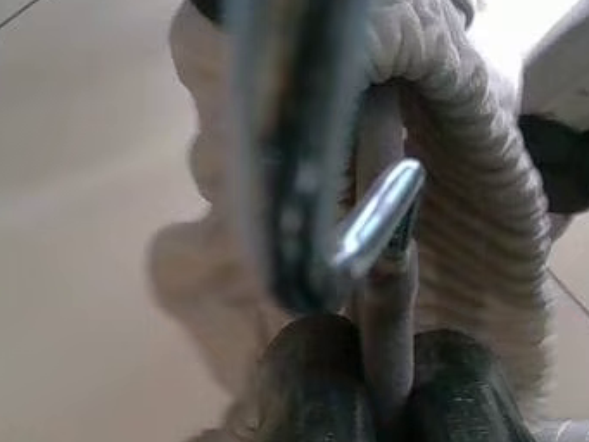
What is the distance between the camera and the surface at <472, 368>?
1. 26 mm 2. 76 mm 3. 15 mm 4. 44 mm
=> 2
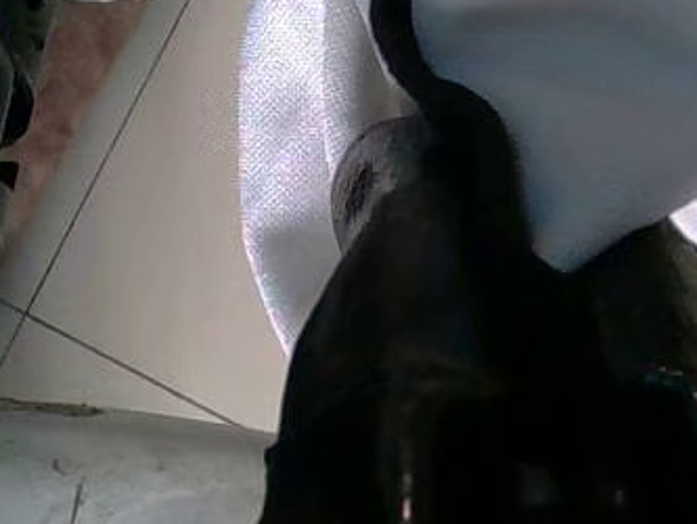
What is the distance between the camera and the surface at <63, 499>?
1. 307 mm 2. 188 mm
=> 2
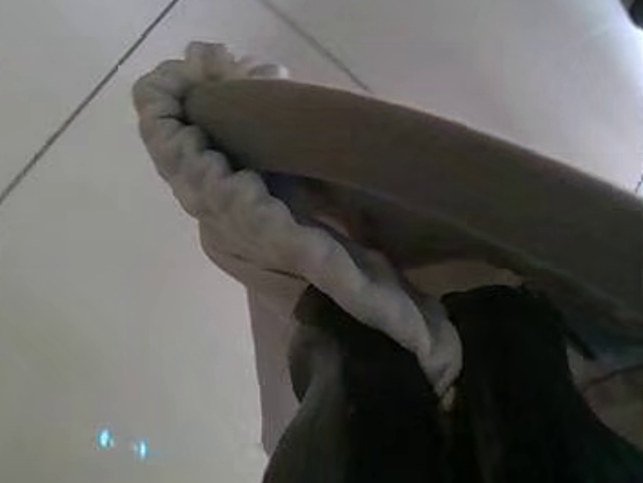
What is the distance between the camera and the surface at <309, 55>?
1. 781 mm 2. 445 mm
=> 1
